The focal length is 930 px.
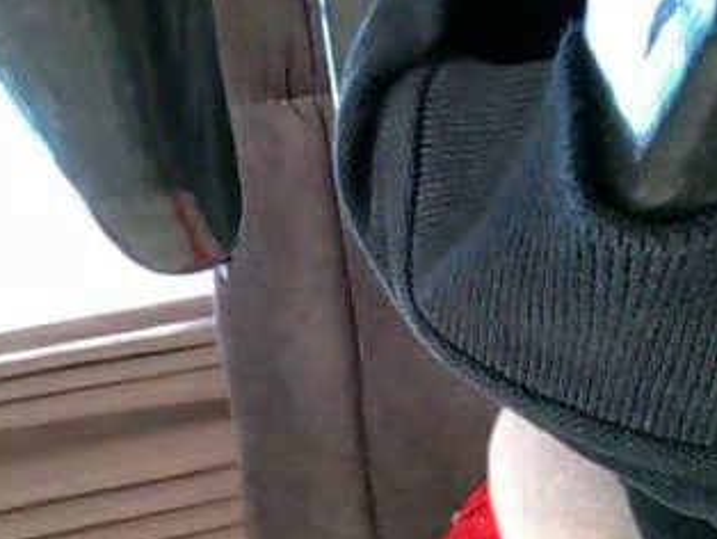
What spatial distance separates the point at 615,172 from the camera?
7.0 cm

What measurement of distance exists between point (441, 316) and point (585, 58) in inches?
1.46

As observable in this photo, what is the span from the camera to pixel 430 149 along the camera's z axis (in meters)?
0.10

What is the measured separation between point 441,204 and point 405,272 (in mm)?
12

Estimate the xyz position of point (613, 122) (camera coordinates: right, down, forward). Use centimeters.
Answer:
(1.9, -1.1, 6.9)

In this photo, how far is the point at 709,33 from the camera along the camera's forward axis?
60mm

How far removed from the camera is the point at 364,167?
118 millimetres

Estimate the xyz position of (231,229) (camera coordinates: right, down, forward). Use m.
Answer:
(-0.015, -0.005, 0.109)

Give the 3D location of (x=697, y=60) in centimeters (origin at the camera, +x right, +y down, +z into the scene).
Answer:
(2.2, -1.4, 6.1)

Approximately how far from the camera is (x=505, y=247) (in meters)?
0.09

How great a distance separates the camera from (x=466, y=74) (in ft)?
0.32

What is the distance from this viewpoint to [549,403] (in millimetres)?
96

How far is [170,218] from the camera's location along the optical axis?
0.10m

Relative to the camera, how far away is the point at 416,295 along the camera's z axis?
0.348 feet
